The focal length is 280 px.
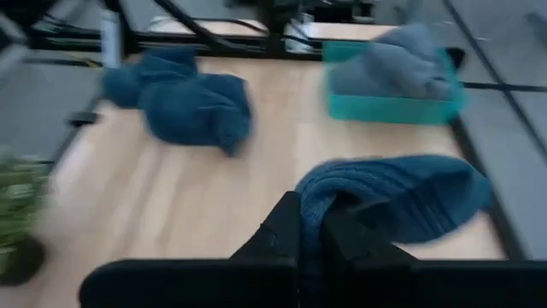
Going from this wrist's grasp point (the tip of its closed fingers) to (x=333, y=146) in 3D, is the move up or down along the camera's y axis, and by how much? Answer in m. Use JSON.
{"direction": "up", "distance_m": 0.036}

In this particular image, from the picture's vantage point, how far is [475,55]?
2175 mm

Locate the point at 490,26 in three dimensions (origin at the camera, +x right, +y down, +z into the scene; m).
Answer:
(1.917, -1.145, 2.422)

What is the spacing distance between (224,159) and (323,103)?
244 millimetres

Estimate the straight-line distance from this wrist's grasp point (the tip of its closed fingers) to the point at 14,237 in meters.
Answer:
0.34

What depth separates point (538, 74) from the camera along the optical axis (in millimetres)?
2018

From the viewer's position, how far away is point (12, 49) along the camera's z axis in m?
0.68

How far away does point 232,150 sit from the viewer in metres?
0.48

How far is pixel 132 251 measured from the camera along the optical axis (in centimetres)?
39.8

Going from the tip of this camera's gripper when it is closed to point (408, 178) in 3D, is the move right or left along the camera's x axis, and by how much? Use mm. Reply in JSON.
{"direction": "right", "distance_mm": 42}

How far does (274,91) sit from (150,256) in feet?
1.31

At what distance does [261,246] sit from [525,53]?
3.04 m

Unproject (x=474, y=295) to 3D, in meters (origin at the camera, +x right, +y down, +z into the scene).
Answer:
(0.025, 0.018, 0.034)

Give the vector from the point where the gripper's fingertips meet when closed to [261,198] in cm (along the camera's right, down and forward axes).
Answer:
(-3.1, 5.0, 34.2)

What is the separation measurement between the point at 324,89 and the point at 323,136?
0.14 meters

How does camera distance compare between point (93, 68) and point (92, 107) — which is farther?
point (93, 68)

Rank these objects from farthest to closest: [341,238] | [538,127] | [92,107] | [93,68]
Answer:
[538,127] > [93,68] > [92,107] > [341,238]

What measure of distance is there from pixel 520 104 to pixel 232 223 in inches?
89.06

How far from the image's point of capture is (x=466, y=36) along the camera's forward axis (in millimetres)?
2334

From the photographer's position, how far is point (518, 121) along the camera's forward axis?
172.0 cm

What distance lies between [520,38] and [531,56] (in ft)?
0.93

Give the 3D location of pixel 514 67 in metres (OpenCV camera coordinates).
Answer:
(1.833, -0.676, 2.077)

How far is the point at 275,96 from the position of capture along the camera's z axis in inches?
23.75

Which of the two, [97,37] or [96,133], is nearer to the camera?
[96,133]

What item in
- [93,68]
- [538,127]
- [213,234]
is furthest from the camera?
[538,127]

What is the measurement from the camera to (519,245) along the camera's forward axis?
0.38 meters

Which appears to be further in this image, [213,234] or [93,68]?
[93,68]
